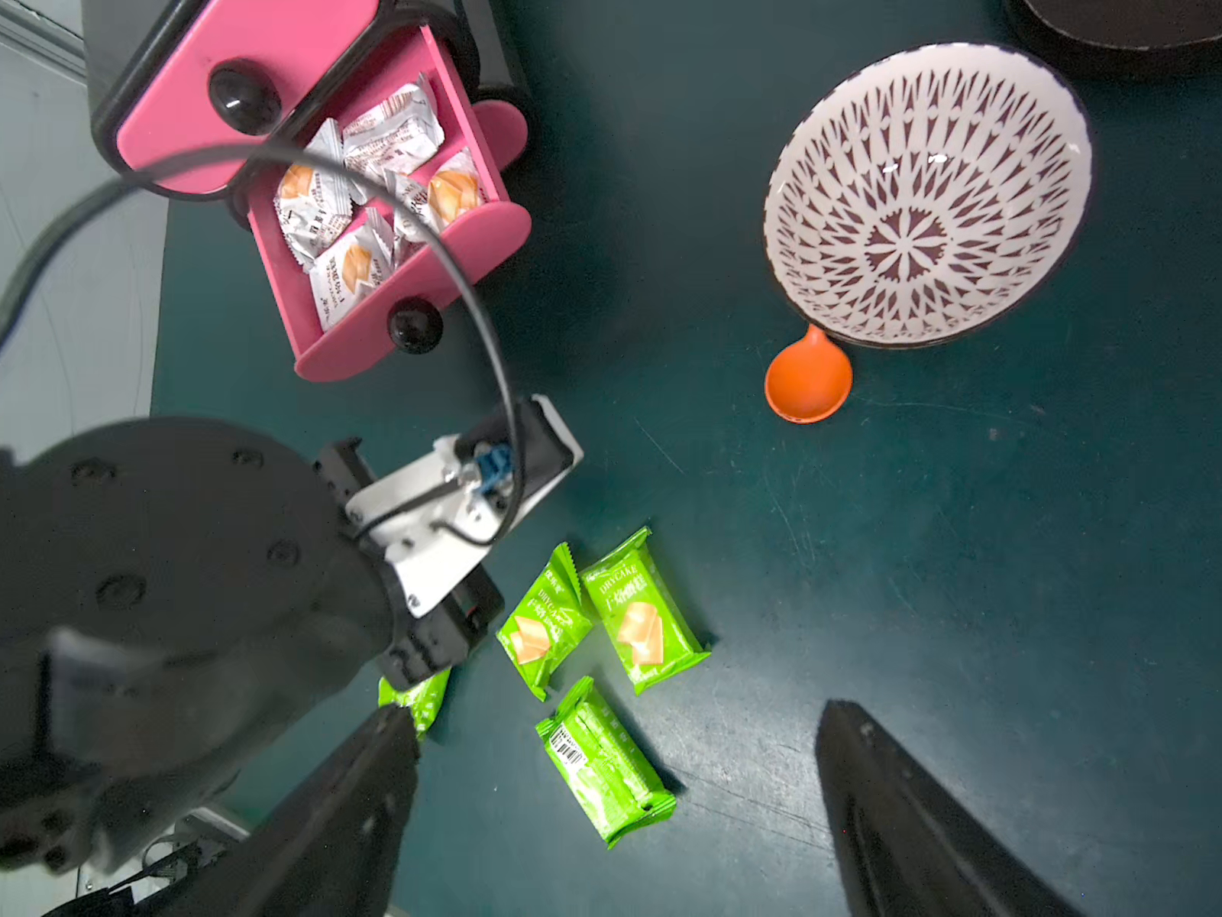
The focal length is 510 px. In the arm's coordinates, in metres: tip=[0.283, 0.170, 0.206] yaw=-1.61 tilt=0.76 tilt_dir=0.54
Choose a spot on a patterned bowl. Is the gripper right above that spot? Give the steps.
Patterned bowl: pixel (929, 192)
Where the gripper would land: (779, 607)
Error right in the image ~ 0.078 m
Error up in the image ~ 0.181 m
Image right, in the arm's axes = (cos(yaw), sin(yaw)) = (cos(-1.61), sin(-1.61)) = (-0.039, -0.999)
Image up, in the arm's axes = (-sin(yaw), cos(yaw)) = (0.999, -0.039)
Move = error right * image right + error up * image up = 0.078 * (-0.039, -0.999) + 0.181 * (0.999, -0.039) = (0.178, -0.085) m
New position = tip + move = (0.283, 0.170) + (0.178, -0.085) = (0.461, 0.085) m
Distance to move = sqrt(0.178**2 + (-0.085)**2) = 0.197 m
Lined up (within 0.02 m)? 0.197 >= 0.02, so no
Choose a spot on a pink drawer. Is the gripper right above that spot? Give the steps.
Pink drawer: pixel (484, 238)
Where the gripper would land: (779, 607)
Error right in the image ~ -0.127 m
Error up in the image ~ 0.178 m
Image right, in the arm's axes = (cos(yaw), sin(yaw)) = (cos(-1.61), sin(-1.61)) = (-0.039, -0.999)
Image up, in the arm's axes = (-sin(yaw), cos(yaw)) = (0.999, -0.039)
Move = error right * image right + error up * image up = -0.127 * (-0.039, -0.999) + 0.178 * (0.999, -0.039) = (0.183, 0.120) m
New position = tip + move = (0.283, 0.170) + (0.183, 0.120) = (0.466, 0.290) m
Distance to move = sqrt(0.183**2 + 0.120**2) = 0.219 m
Lined up (within 0.02 m)? 0.219 >= 0.02, so no
